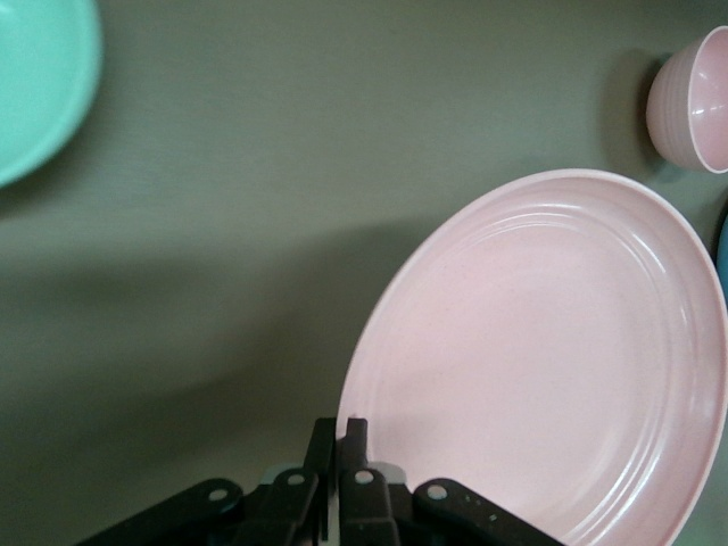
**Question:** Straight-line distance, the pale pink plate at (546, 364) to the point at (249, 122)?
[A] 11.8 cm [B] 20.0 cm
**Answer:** [B]

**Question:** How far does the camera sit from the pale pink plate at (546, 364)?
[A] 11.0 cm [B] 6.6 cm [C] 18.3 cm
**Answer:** [C]

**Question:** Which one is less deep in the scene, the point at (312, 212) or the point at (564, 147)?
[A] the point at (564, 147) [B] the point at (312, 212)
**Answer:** [B]

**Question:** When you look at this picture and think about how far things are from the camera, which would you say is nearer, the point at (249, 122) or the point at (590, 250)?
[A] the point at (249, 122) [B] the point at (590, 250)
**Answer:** [B]

